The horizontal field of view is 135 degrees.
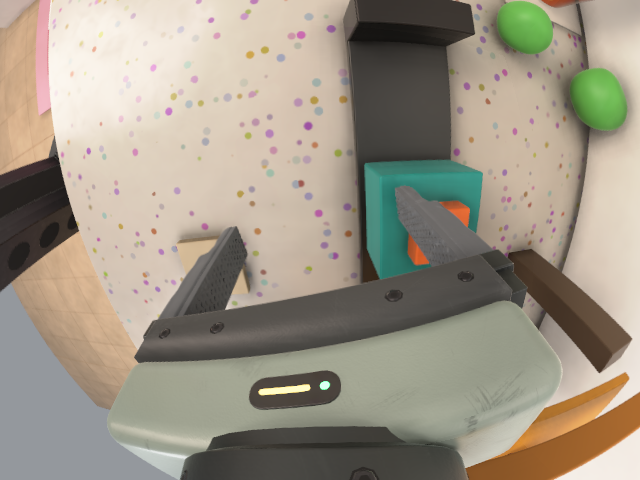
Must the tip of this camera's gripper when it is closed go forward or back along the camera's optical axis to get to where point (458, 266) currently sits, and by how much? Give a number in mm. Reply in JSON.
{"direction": "back", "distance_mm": 115}

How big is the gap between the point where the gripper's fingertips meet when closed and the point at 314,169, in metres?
0.100

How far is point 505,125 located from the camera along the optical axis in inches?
9.72

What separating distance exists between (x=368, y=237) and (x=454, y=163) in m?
0.110

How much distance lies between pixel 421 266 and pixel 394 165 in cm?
9.0

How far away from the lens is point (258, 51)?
213 millimetres

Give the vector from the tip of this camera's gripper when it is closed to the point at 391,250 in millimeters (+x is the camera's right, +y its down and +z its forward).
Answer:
(59, 21, 29)

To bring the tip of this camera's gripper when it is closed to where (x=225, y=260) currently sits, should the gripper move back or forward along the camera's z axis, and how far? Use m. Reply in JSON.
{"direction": "back", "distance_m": 0.031}

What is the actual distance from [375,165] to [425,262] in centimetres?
9.2

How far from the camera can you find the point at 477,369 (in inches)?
1.61

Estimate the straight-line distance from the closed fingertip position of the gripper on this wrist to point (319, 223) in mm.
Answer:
106

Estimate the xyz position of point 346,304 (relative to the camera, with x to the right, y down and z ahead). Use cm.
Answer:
(0.7, 1.7, 7.0)

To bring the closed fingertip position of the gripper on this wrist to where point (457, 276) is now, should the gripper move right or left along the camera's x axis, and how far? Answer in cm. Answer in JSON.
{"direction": "right", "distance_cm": 3.9}

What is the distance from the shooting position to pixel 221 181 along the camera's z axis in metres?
0.267

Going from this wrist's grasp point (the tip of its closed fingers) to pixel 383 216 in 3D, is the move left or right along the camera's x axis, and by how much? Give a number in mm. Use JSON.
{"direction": "right", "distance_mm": 49}

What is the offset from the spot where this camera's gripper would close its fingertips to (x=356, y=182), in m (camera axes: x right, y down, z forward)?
(0.039, -0.047, 0.088)

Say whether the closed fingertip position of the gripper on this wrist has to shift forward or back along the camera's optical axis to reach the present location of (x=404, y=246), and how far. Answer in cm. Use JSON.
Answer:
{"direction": "forward", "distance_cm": 2.8}

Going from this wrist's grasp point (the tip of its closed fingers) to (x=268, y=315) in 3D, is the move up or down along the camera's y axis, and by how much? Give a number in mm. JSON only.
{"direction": "down", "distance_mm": 33}

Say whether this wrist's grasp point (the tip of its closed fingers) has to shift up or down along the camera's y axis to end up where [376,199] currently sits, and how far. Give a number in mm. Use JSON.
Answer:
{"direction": "up", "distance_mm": 20}

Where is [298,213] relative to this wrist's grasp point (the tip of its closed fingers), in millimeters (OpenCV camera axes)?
(-21, -16, 100)
